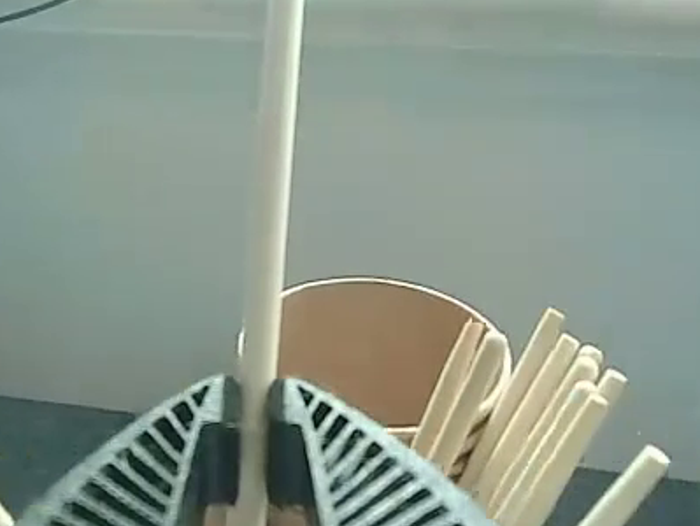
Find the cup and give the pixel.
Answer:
(372, 342)

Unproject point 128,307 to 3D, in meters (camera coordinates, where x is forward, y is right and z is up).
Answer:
(0.475, -0.134, -0.027)

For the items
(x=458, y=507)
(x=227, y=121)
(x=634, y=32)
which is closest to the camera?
(x=458, y=507)

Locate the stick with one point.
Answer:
(279, 114)

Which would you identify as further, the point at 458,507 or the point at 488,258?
the point at 488,258

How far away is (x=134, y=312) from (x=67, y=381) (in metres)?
0.08

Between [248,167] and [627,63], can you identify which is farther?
[248,167]

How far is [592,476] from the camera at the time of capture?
45.7 cm

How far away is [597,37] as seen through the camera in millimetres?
338

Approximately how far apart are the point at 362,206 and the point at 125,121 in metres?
0.14

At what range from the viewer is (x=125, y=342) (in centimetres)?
48.7

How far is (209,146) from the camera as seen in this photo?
41.9cm

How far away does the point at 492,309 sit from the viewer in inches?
16.87

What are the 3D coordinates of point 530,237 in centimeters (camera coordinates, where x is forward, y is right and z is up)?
(40.7, 9.2, 1.3)

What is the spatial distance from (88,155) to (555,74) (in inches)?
9.88

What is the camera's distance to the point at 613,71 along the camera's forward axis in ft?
1.19

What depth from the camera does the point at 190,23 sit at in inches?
14.77

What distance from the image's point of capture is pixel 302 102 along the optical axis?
15.66 inches

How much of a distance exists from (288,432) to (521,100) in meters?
0.29

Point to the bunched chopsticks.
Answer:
[537,405]
